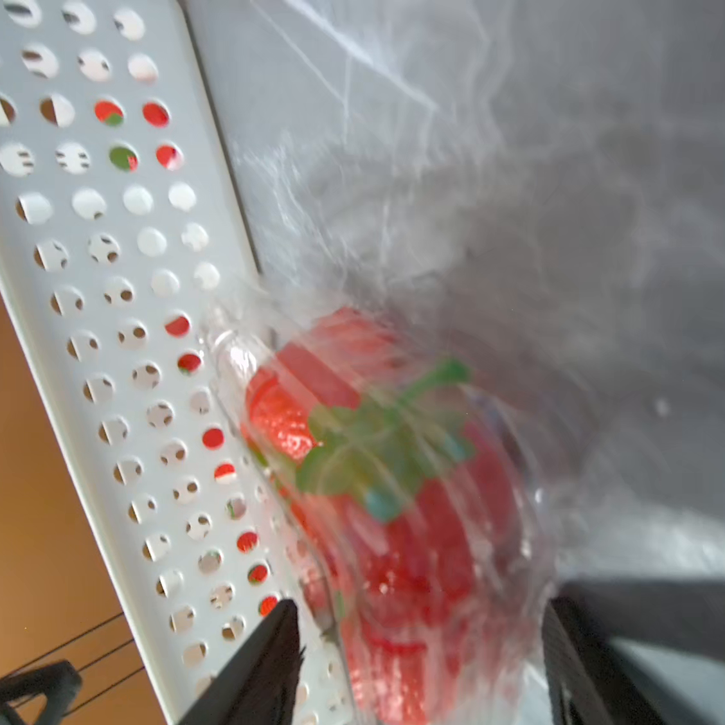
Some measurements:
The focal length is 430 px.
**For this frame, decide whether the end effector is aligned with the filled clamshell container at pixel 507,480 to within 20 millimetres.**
no

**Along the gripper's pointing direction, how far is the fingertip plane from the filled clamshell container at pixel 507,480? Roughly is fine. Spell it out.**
ten millimetres

